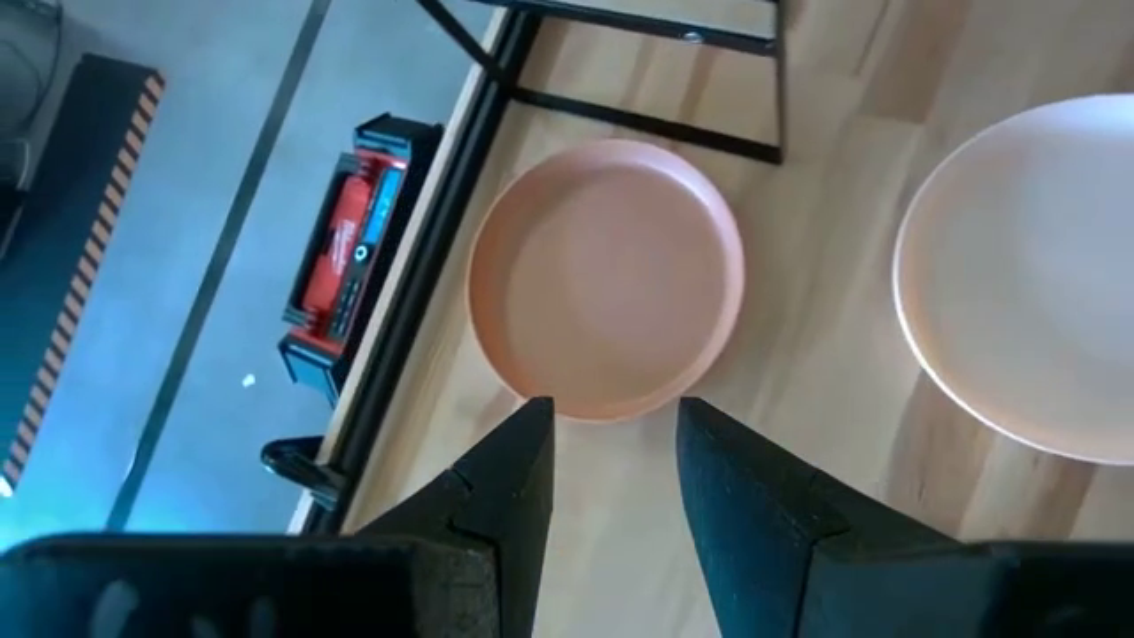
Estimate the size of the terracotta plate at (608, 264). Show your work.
True span ~ 18.6 cm
Edge pixels: (480, 344), (732, 218)
Span in pixels = sqrt((732 - 480)**2 + (344 - 218)**2) = 282 px
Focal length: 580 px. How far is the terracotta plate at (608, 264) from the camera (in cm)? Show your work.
Depth = focal length * true span / span in pixels = 580 * 18.6 / 282 = 38.3 cm
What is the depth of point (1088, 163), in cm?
30.6
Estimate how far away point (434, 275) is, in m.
0.432
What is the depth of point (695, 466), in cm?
9.4
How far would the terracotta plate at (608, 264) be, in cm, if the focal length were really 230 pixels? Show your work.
Depth = focal length * true span / span in pixels = 230 * 18.6 / 282 = 15.2 cm
